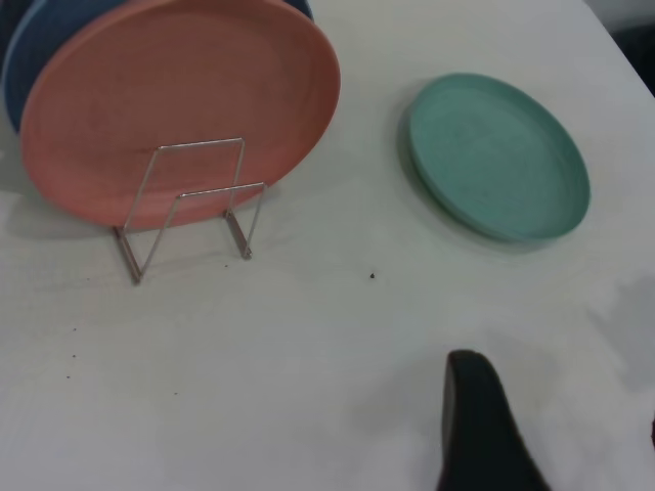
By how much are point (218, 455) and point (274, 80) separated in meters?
0.245

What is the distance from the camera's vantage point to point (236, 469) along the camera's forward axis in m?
0.404

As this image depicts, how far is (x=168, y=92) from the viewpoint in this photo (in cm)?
38.2

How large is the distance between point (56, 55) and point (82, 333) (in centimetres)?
18.3

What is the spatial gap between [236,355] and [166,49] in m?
0.206

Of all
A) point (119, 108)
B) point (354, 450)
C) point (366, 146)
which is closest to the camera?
point (119, 108)

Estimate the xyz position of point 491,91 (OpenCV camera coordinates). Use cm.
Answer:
(16.5, -17.0, 66.0)

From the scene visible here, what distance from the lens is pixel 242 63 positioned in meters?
0.387

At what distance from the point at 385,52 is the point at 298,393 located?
0.374 meters

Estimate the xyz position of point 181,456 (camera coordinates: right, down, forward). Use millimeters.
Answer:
(-96, 128, 395)

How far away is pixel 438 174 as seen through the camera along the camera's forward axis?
22.96 inches

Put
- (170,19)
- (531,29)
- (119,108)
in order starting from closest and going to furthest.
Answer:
(170,19) < (119,108) < (531,29)

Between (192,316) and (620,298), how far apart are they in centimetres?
41.1

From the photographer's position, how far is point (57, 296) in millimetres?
412

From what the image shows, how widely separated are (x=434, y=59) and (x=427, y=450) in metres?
0.411

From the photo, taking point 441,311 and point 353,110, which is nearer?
point 441,311

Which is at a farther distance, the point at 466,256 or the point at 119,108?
the point at 466,256

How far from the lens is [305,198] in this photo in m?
0.523

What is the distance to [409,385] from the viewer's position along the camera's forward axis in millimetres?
478

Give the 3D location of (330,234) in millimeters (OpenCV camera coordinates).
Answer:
(-4, -15, 516)

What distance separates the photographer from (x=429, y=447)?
1.512ft

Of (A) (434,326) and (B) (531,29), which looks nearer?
(A) (434,326)

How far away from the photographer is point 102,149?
397 millimetres
